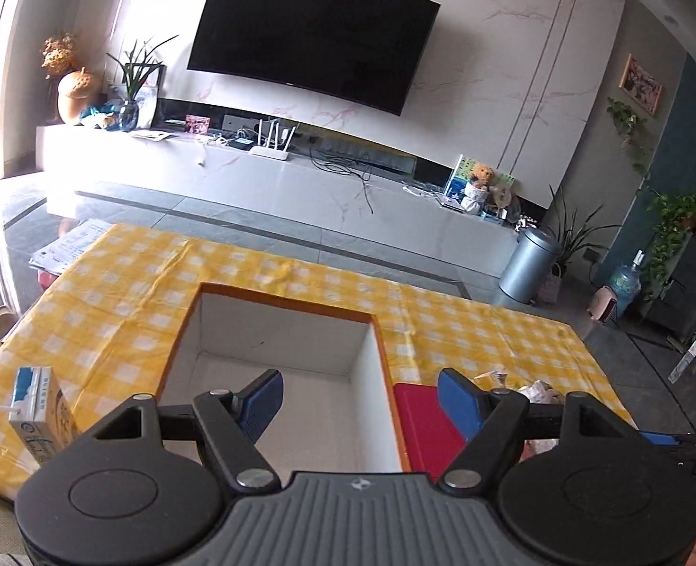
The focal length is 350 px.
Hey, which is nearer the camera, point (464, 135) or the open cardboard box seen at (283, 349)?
The closer one is the open cardboard box seen at (283, 349).
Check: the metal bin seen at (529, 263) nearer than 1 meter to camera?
No.
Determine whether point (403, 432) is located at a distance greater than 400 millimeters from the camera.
No.
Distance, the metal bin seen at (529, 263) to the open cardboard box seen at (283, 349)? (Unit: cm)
Approximately 167.5 centimeters.
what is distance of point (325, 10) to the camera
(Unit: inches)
Somewhere near 53.4 inches.
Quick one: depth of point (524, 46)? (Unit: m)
Approximately 1.485 meters.
